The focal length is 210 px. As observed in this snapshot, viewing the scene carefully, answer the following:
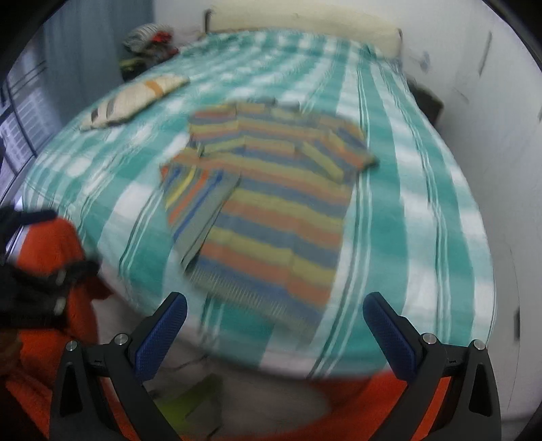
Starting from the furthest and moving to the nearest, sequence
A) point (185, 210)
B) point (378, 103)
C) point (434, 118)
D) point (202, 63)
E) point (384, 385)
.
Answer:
point (434, 118)
point (202, 63)
point (378, 103)
point (185, 210)
point (384, 385)

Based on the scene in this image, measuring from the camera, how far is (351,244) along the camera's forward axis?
29.6cm

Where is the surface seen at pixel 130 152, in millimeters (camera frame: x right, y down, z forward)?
(-360, -201, 410)

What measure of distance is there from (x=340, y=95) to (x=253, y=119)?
0.438 metres

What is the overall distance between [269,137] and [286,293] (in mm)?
343

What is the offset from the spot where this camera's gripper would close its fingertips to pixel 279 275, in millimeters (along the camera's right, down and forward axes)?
(7, 19, 137)

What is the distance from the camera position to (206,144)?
16.51 inches

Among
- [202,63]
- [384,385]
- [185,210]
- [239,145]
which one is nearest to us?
[384,385]

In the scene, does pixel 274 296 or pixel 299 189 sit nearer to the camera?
pixel 274 296

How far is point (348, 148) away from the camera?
16.85 inches

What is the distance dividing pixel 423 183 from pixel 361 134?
205mm

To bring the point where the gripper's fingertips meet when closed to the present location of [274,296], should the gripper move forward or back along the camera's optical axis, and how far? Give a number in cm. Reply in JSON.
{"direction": "forward", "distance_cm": 12.6}

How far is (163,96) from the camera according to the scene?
0.612 m

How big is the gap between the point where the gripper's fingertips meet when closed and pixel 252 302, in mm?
141

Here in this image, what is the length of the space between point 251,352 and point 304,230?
0.650ft

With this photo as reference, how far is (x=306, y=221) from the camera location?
0.312 m

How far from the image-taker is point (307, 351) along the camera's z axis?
25.2 cm

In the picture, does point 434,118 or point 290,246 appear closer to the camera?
point 290,246

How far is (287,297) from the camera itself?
256mm

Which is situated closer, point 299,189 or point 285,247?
point 285,247

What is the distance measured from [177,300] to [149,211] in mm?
285

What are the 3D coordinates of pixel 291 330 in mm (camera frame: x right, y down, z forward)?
(25, 127, 249)

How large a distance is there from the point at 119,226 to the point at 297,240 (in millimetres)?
317

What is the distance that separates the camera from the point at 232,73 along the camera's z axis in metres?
0.801

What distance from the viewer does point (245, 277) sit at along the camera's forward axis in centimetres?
26.8

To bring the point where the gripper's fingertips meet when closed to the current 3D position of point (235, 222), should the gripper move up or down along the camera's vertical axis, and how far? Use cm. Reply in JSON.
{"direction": "up", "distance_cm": 5.2}

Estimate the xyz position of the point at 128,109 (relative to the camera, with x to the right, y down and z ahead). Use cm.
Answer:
(-48.1, -41.2, 48.1)
